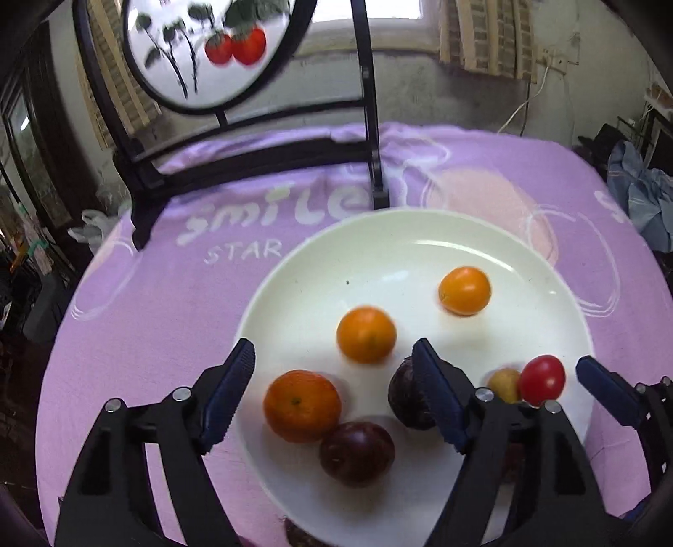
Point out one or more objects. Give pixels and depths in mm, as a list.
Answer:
- plate (547, 269): 158 mm
- oranges (366, 335): 148 mm

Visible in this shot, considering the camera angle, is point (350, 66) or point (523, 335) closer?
point (523, 335)

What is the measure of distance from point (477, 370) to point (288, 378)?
125 millimetres

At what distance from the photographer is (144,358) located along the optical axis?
0.19m

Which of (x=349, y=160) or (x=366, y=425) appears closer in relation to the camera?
(x=366, y=425)

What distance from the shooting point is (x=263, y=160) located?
0.29 meters

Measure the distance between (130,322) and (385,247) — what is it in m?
0.28

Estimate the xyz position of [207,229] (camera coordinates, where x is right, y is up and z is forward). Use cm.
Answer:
(-15.0, 5.7, 28.2)

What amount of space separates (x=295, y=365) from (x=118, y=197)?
54.06 inches

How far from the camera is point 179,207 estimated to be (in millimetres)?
343

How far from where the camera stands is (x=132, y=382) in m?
0.17

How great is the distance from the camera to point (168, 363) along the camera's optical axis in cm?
18.5

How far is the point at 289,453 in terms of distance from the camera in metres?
0.13

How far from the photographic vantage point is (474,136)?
1.060 ft

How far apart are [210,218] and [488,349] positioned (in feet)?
1.07

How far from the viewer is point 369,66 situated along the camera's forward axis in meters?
0.19

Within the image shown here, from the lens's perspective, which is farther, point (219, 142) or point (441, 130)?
point (219, 142)

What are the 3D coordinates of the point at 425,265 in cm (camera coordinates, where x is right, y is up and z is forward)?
(7.6, 1.0, 20.4)
